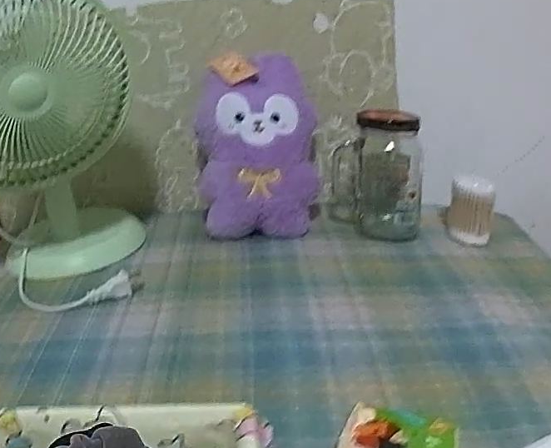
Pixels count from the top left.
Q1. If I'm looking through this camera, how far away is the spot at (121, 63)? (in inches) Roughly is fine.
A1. 19

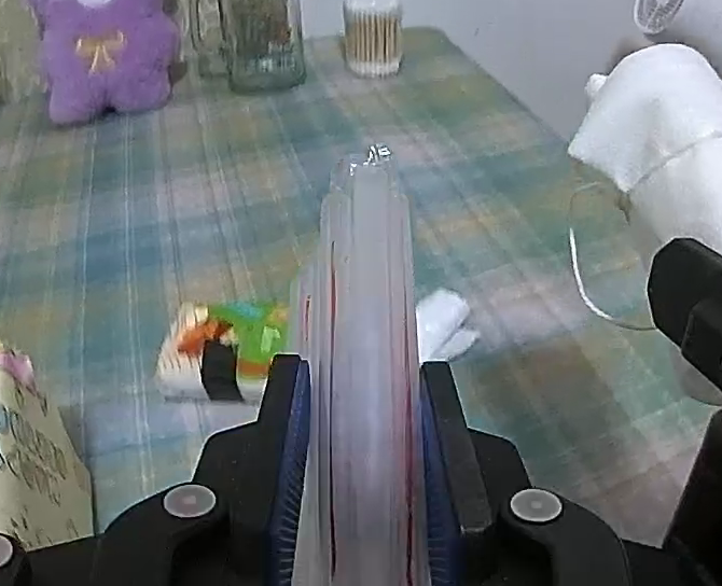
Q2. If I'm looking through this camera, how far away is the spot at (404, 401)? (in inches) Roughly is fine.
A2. 4

